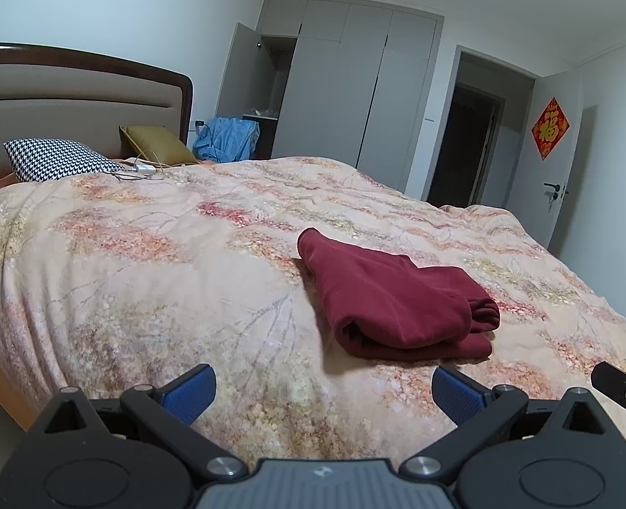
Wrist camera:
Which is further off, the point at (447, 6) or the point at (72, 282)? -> point at (447, 6)
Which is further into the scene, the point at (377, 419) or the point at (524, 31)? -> point at (524, 31)
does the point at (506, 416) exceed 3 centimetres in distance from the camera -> yes
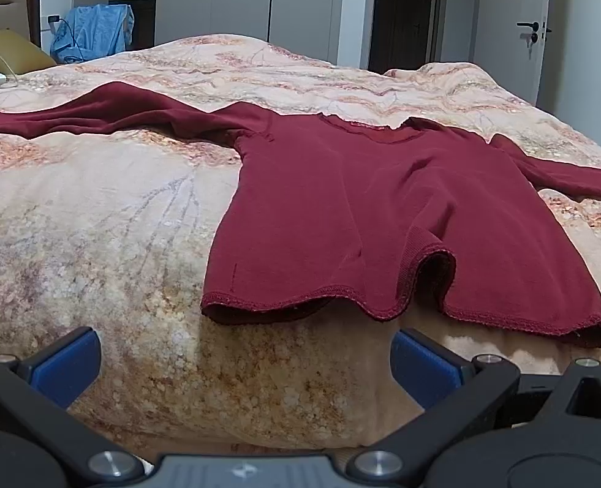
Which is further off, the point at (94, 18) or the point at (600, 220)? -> point at (94, 18)
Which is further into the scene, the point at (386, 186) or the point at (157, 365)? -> point at (386, 186)
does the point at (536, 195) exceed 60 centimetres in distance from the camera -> no
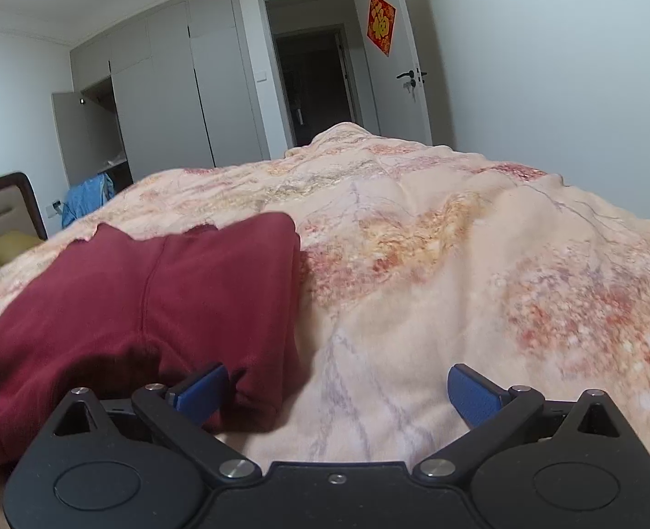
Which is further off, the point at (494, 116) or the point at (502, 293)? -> point at (494, 116)
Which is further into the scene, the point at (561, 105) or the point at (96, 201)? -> point at (96, 201)
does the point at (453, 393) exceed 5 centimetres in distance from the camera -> yes
